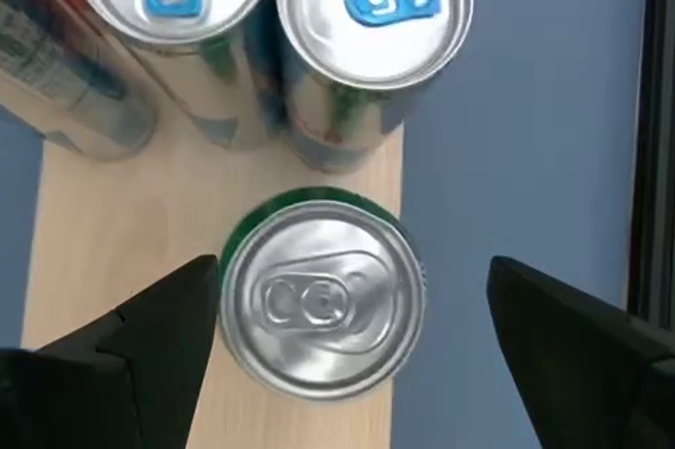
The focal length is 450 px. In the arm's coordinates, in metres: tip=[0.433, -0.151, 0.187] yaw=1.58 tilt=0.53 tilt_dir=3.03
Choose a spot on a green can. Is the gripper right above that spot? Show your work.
Green can: at (321, 308)
Going straight down, the gripper lands at: (351, 276)
Offset right in the picture ≈ -0.009 m
Offset up in the picture ≈ -0.008 m
Picture right, in the arm's axes = (cos(yaw), sin(yaw)) = (cos(1.58), sin(1.58)) = (-0.009, 1.000)
Picture up, in the arm's axes = (-sin(yaw), cos(yaw)) = (-1.000, -0.009)
Move = offset right × picture right + offset up × picture up = -0.009 × (-0.009, 1.000) + (-0.008) × (-1.000, -0.009) = (0.008, -0.009) m
New position = tip + move = (0.433, -0.151) + (0.008, -0.009) = (0.441, -0.160) m
Distance to move = √(0.008² + (-0.009)²) = 0.012 m
Lined up (within 0.02 m)? 0.012 < 0.02, so yes
